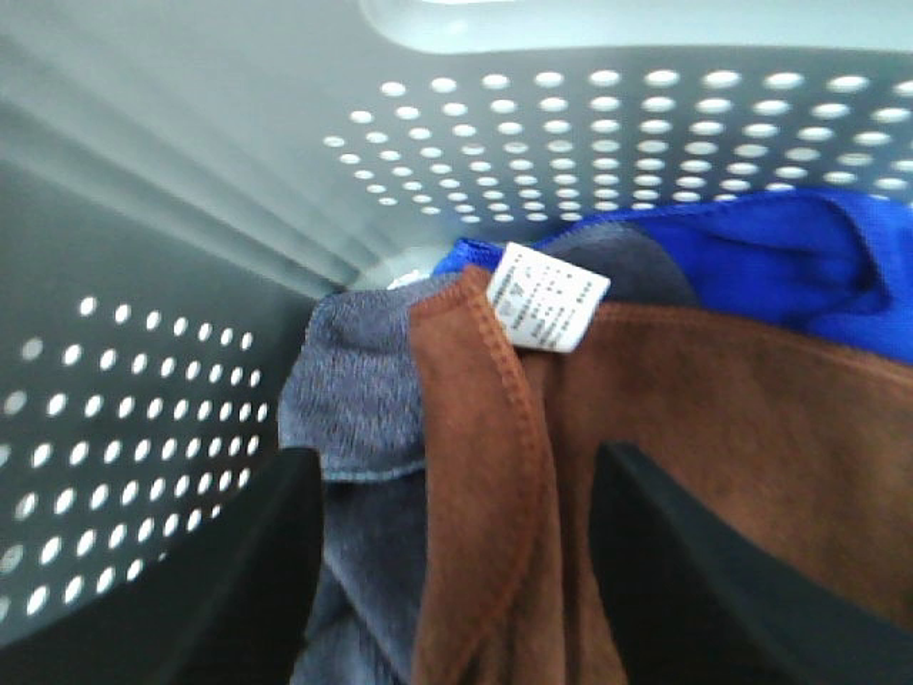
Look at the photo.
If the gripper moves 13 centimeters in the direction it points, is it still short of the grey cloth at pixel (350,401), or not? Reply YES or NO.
NO.
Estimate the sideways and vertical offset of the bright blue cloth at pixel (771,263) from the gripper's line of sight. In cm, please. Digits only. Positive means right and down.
[+8.6, -1.7]
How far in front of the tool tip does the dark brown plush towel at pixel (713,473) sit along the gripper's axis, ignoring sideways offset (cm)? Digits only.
2.8
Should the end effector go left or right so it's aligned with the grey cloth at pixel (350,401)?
left
